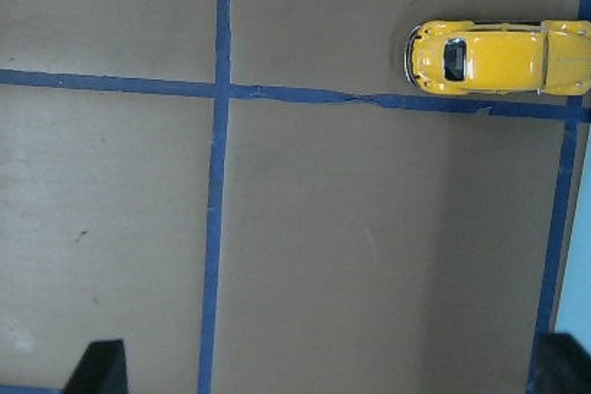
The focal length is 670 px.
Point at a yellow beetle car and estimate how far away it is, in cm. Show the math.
Pixel: (454, 58)
Opposite edges: (504, 23), (504, 93)
Apparent size = 93 - 23 = 70 px
Real size ~ 4.4 cm
Distance from the camera = focal length * real size / apparent size = 670 * 4.4 / 70 = 42.1 cm
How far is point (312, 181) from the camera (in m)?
0.469
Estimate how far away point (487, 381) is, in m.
0.488
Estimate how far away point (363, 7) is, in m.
0.448
